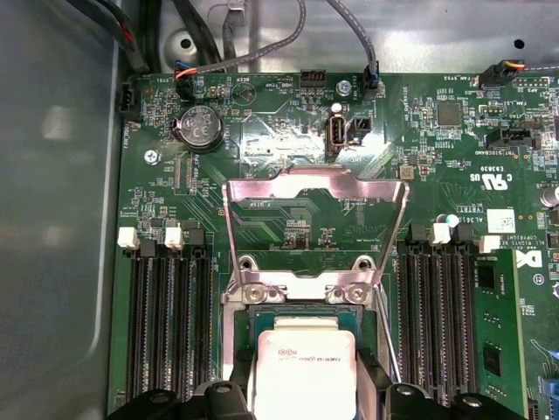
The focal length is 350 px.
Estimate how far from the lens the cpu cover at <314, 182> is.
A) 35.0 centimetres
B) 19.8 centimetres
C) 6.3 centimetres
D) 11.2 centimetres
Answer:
D
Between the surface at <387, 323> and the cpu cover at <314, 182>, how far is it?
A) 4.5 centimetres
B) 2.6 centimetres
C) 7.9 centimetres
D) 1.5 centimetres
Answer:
C
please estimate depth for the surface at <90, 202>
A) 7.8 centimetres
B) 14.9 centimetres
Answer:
B
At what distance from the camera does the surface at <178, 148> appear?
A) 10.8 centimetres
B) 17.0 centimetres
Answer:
B
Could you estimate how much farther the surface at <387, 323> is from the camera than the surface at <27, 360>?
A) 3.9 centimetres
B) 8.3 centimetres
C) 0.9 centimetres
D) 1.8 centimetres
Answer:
A
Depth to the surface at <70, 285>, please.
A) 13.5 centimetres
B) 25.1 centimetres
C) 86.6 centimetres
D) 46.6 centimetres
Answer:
A
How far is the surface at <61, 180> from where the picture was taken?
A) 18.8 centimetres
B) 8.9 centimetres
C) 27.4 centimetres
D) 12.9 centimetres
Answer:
D
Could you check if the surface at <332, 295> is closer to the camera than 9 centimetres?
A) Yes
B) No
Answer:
B
